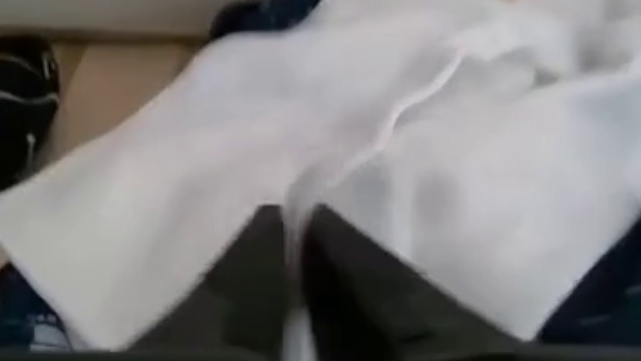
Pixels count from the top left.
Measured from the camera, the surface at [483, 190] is 5.7 in away.
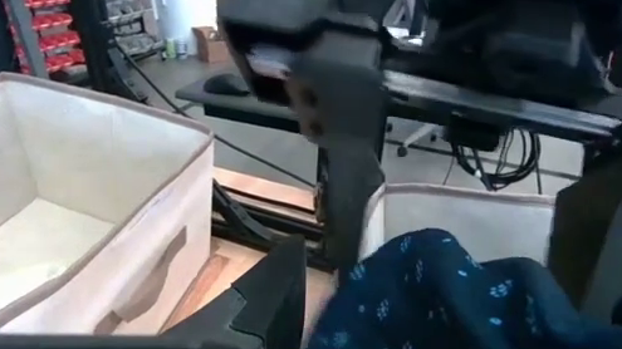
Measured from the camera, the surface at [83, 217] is 23.0 in away.
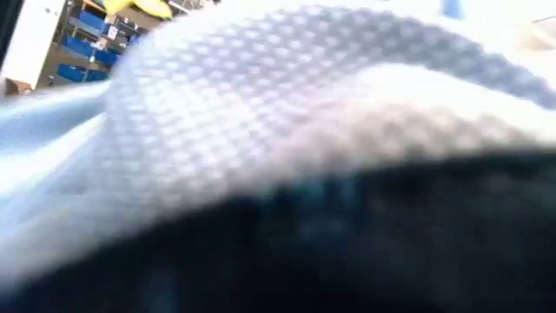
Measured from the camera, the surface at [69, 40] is 124.8 in away.
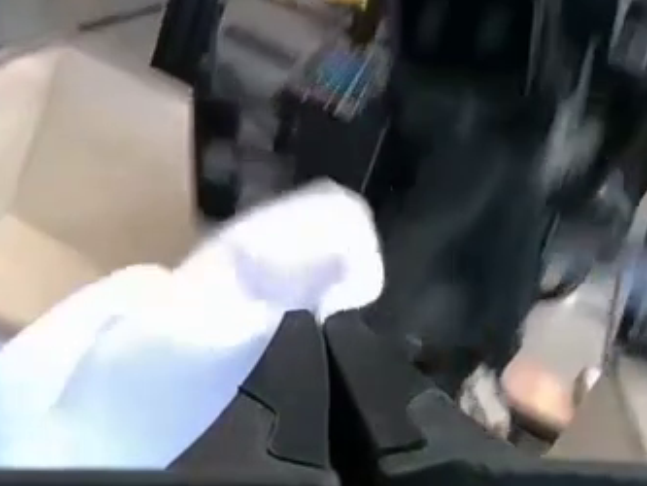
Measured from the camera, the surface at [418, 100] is 8.0 in away.
